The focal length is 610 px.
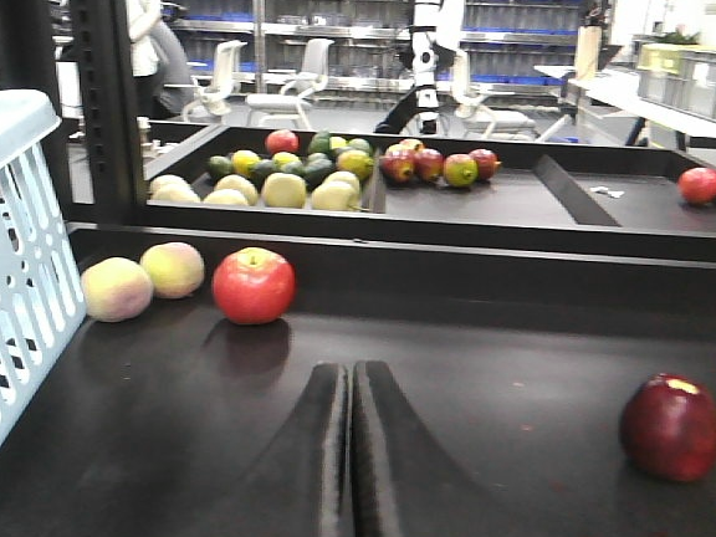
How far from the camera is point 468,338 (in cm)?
75.0

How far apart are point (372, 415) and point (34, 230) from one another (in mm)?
352

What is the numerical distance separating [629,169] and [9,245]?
1541 mm

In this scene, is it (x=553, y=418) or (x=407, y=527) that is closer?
(x=407, y=527)

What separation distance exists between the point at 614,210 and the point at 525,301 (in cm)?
53.0

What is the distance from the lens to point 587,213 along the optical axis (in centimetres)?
117.0

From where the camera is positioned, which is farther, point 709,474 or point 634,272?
point 634,272

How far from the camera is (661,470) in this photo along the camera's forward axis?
0.512 m

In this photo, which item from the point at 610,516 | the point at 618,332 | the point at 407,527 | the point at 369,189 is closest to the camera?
the point at 407,527

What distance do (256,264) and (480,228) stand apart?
1.215 feet

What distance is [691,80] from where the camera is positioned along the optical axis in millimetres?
2165

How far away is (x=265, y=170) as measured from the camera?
4.269 feet

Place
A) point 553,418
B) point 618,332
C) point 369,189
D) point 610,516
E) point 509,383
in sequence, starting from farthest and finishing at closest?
point 369,189 > point 618,332 > point 509,383 > point 553,418 > point 610,516

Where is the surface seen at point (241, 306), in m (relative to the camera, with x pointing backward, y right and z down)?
(-0.715, -0.136, 0.045)

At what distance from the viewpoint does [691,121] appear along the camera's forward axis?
2.108 meters

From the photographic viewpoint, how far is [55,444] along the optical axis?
0.538 m

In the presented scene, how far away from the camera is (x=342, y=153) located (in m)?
1.373

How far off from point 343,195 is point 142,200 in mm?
334

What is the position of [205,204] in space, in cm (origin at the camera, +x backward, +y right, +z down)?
(-95.9, -24.0, -10.0)

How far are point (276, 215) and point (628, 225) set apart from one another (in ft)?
2.238

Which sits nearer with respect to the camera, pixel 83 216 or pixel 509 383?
pixel 509 383

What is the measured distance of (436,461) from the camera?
83 mm

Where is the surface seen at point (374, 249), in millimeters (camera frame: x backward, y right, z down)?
(-834, 22, -26)
